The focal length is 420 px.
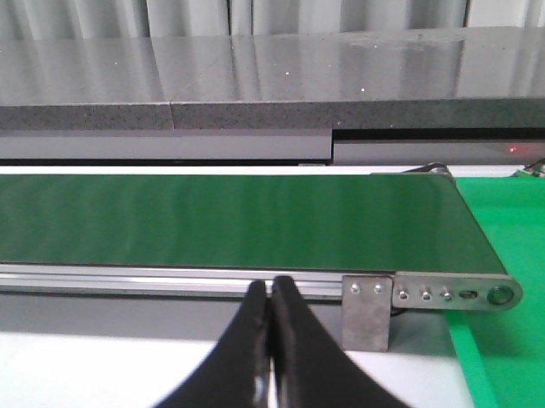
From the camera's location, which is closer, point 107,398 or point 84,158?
point 107,398

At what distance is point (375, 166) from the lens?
60.6 cm

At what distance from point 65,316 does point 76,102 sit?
1.121 feet

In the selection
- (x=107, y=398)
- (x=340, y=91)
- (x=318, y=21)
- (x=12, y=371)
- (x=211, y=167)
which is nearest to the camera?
(x=107, y=398)

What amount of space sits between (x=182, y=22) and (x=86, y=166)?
53.1cm

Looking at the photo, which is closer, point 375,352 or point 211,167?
point 375,352

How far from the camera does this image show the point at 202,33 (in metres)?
1.026

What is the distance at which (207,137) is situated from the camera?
0.609 m

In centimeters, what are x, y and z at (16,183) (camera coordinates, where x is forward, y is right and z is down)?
(45.5, -27.1, -2.2)

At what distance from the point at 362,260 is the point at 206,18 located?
87.8 centimetres

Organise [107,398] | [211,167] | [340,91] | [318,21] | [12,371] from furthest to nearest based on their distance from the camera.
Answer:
[318,21] > [211,167] > [340,91] > [12,371] > [107,398]

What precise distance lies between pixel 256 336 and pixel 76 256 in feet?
0.948

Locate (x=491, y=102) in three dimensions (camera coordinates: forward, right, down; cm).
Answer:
(53.1, 27.3, -12.7)

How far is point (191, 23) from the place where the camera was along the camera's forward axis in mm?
1014

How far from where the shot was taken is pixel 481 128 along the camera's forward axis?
562mm

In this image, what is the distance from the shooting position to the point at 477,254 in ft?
0.995

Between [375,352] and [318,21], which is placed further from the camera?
[318,21]

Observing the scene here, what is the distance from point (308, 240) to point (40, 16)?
1.016m

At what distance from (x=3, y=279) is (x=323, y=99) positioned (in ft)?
1.347

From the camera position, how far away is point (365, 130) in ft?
1.924

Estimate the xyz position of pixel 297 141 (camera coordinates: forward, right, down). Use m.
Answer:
(0.603, 0.036, -0.088)

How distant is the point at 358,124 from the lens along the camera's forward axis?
0.566 meters

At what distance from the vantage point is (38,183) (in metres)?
0.451
